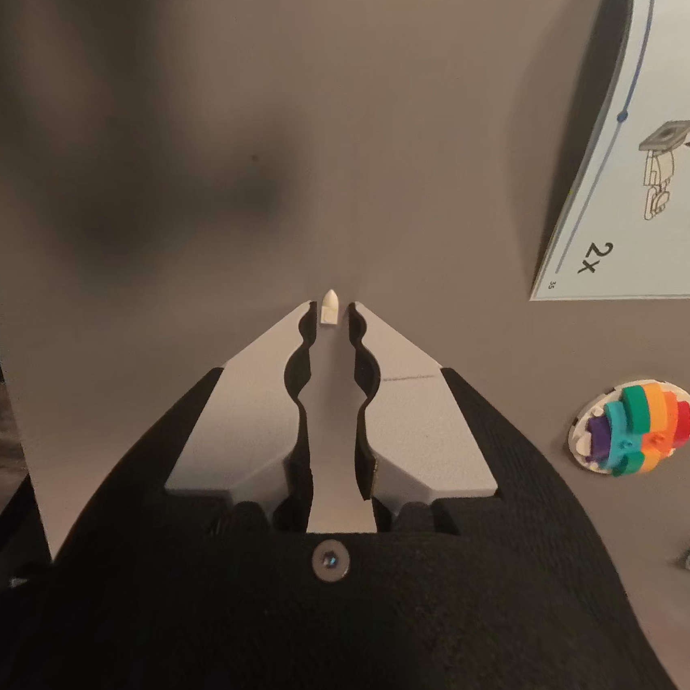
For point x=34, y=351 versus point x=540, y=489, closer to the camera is point x=540, y=489.
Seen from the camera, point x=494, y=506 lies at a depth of 2.5 inches.
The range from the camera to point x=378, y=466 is 2.8 inches.
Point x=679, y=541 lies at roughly 9.4 inches from the camera.
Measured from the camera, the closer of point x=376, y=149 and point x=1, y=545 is point x=376, y=149.
